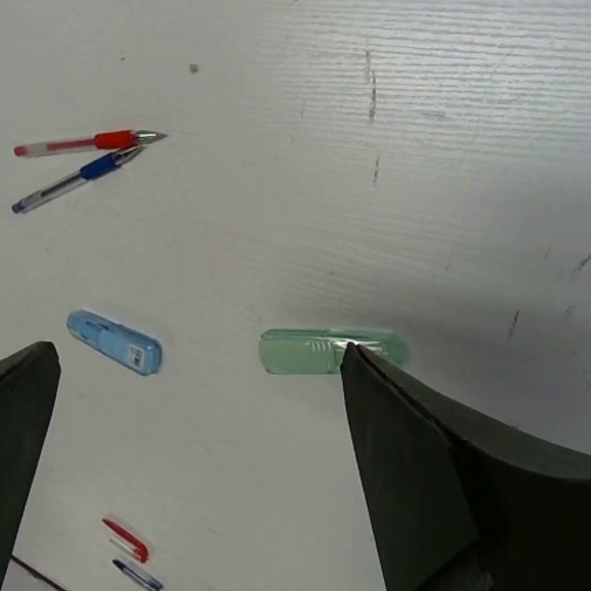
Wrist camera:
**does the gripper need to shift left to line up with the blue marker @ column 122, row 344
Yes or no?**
yes

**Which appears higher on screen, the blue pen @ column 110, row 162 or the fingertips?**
the blue pen @ column 110, row 162

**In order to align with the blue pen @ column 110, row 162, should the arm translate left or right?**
left

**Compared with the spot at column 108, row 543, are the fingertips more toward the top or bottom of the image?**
top

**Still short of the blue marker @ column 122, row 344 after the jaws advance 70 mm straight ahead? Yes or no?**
yes

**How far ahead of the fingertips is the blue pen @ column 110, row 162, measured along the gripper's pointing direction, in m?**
0.218

